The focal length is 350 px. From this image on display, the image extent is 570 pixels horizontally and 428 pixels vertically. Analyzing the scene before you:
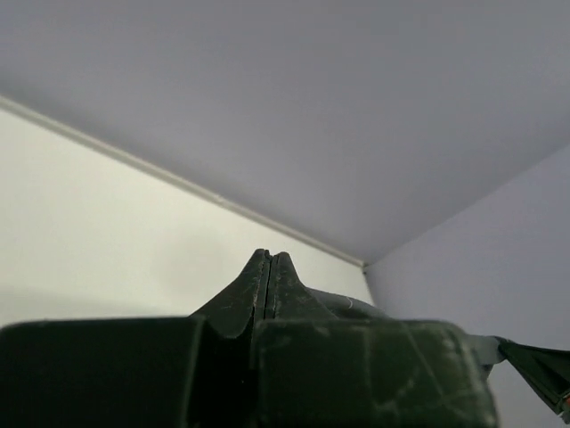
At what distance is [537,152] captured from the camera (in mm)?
785

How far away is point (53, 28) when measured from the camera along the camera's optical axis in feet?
1.493

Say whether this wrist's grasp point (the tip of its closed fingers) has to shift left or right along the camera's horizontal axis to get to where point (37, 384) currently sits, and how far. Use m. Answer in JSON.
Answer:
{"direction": "left", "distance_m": 0.016}

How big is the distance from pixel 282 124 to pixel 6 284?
0.459 m

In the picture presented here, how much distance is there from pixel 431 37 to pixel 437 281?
23.74 inches

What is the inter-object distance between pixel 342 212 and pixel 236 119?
0.367 m

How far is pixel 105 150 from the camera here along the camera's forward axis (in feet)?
1.966

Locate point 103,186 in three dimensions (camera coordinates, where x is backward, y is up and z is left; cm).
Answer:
(-56.5, 5.3, 30.0)

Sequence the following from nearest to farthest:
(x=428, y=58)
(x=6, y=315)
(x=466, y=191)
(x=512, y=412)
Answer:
(x=6, y=315) → (x=428, y=58) → (x=512, y=412) → (x=466, y=191)

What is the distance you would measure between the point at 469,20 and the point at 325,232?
535mm

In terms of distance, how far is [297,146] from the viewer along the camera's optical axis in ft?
2.203

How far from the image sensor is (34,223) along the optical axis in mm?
449

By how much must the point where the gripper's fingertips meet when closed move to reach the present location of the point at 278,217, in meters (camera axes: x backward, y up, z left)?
(-0.674, 0.021, 0.016)

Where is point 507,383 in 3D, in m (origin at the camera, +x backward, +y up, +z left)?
(-0.723, -0.346, -0.461)

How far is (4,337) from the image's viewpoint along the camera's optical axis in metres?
0.034

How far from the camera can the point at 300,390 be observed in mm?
30

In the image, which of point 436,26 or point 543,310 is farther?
point 543,310

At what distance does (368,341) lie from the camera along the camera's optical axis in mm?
33

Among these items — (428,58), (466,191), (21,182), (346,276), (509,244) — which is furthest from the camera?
(346,276)

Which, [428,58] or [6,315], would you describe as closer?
[6,315]

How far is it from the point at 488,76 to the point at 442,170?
23.0 centimetres

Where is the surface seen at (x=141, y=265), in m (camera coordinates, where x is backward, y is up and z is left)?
(-0.528, -0.070, 0.223)

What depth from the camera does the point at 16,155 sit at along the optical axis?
487 mm

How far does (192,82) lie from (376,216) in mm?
547

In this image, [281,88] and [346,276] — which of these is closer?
[281,88]

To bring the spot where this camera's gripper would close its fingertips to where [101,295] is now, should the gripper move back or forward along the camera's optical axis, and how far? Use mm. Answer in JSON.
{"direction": "forward", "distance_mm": 307}

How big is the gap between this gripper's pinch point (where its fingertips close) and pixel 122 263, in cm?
43.0
